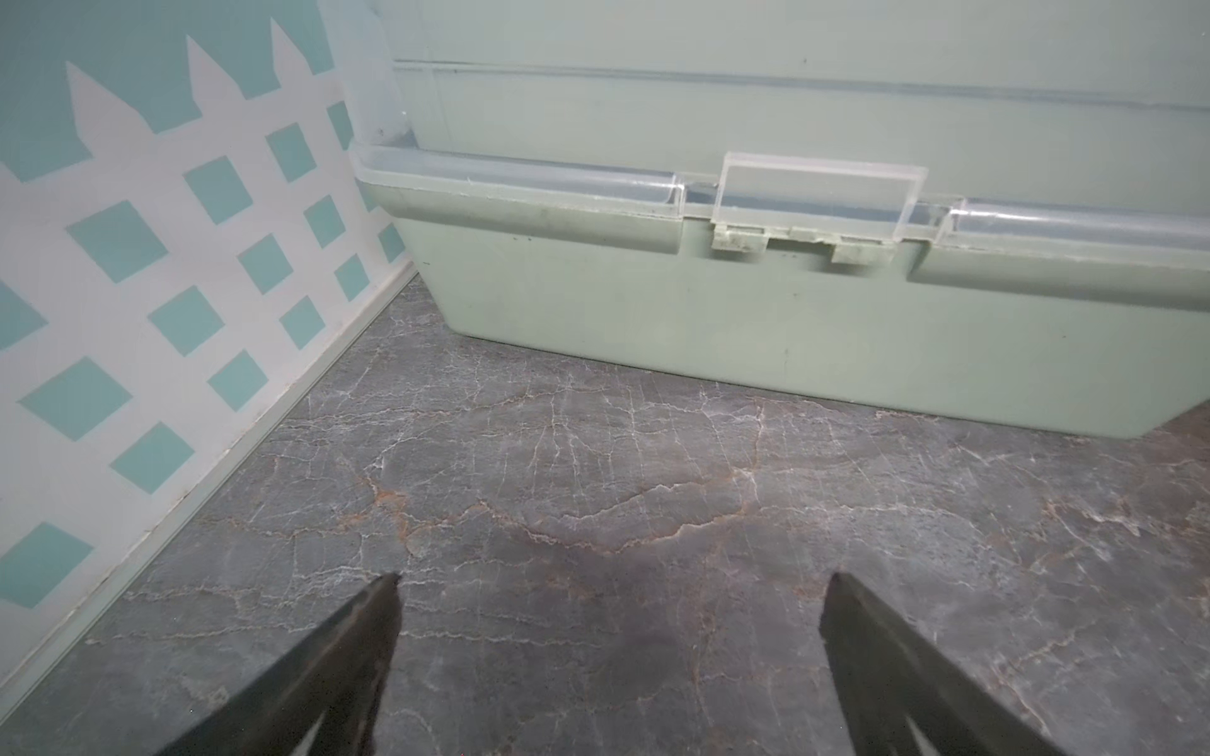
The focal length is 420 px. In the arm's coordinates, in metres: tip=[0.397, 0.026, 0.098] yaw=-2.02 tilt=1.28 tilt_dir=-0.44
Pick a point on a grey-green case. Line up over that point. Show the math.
Grey-green case: pixel (719, 327)
Where the gripper would land: (614, 700)
Offset right in the image: about 0.056 m
Offset up in the image: about 0.136 m
Image right, in the arm's axes = (cos(yaw), sin(yaw)) = (cos(-2.02), sin(-2.02)) = (-0.434, -0.901)
Image up, in the arm's axes = (-sin(yaw), cos(yaw)) = (0.901, -0.434)
Move = offset right * image right + offset up * image up = 0.056 * (-0.434, -0.901) + 0.136 * (0.901, -0.434) = (0.098, -0.109) m
Goal = tip + move = (0.397, 0.026) + (0.098, -0.109) = (0.495, -0.083) m
Length of the move = sqrt(0.098^2 + (-0.109)^2) = 0.147 m
Lined up before moving (within 0.02 m)? 0.147 >= 0.02, so no
